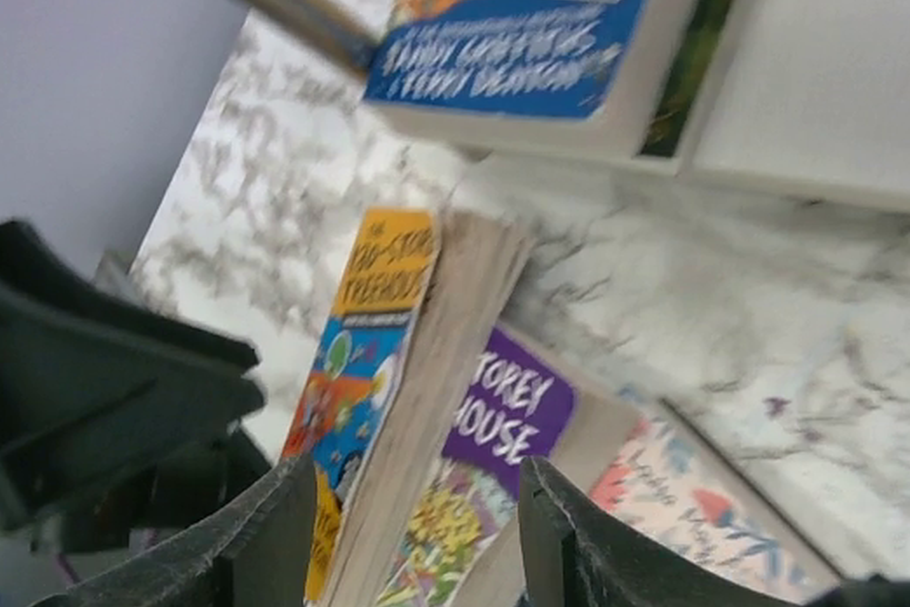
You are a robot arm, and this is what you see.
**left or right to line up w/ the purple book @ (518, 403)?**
right

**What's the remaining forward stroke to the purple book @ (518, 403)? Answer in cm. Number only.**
9.9

